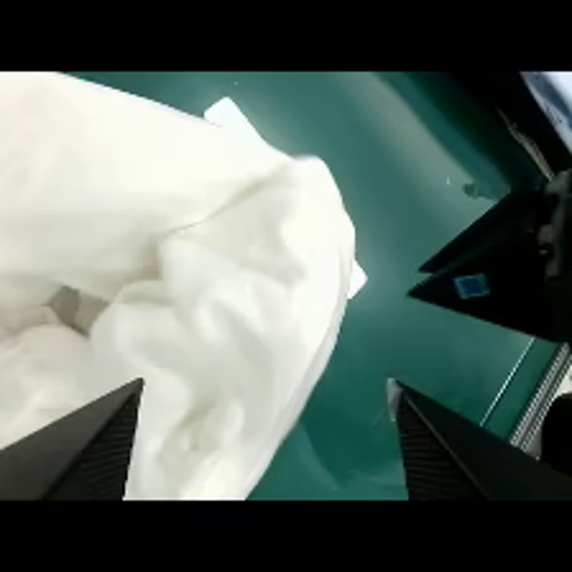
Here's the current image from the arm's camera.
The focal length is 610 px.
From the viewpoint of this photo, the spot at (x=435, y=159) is 53 centimeters away.
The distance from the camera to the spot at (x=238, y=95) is 44 centimeters.
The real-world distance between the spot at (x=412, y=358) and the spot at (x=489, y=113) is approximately 26 centimeters.
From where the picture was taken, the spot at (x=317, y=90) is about 48 centimeters away.
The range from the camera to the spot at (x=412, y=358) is 48 centimeters.
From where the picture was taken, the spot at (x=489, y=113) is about 58 centimeters away.
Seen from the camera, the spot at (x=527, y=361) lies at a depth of 56 centimeters.
